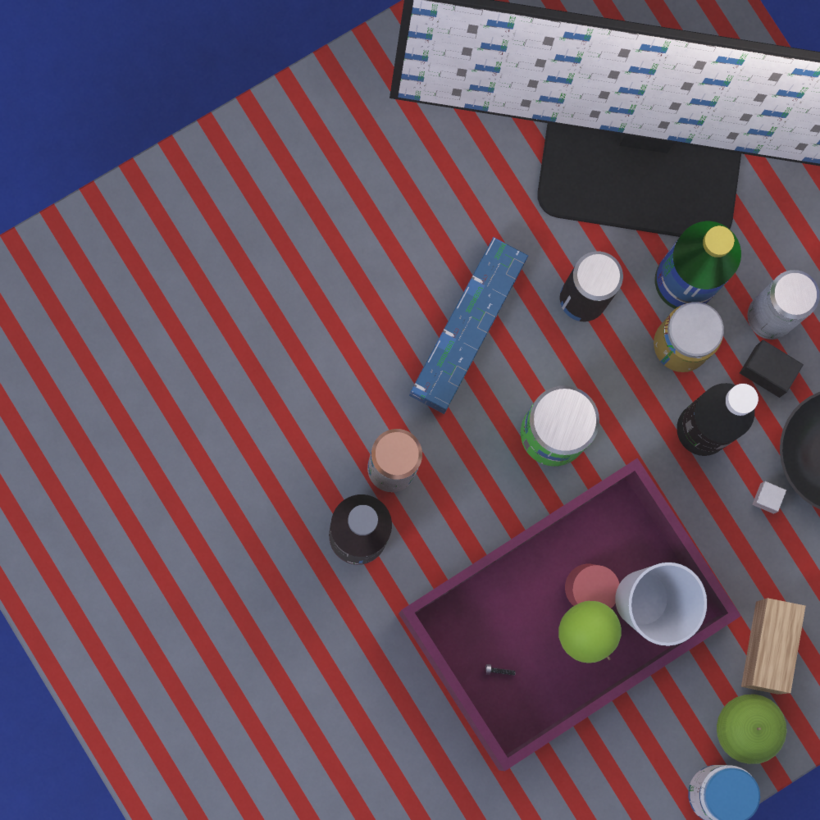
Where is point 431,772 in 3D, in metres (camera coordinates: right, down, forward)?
(0.023, 0.389, 2.534)

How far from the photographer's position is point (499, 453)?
2.59m

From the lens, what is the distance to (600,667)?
100.63 inches

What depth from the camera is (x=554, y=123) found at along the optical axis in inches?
100.26

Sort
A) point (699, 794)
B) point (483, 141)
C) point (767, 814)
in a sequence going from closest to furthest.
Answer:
point (699, 794) → point (483, 141) → point (767, 814)

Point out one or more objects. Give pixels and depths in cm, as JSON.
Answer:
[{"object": "block", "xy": [773, 646], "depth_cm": 250.7}, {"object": "cup", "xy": [662, 603], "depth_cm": 252.4}]

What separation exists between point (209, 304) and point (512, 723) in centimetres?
56.5

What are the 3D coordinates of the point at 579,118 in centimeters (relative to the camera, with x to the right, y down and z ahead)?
(18.1, -31.1, 251.2)

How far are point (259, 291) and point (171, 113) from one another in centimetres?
79.5

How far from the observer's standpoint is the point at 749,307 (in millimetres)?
2610

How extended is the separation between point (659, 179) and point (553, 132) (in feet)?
0.42

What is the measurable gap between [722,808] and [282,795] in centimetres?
46.8

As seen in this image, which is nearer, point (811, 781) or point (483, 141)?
point (483, 141)

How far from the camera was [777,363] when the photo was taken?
101.21 inches

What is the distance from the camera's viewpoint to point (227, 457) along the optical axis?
101.22 inches

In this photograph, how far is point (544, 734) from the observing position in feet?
8.11

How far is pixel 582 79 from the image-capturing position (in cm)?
237.1

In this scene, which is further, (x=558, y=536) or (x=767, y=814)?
(x=767, y=814)
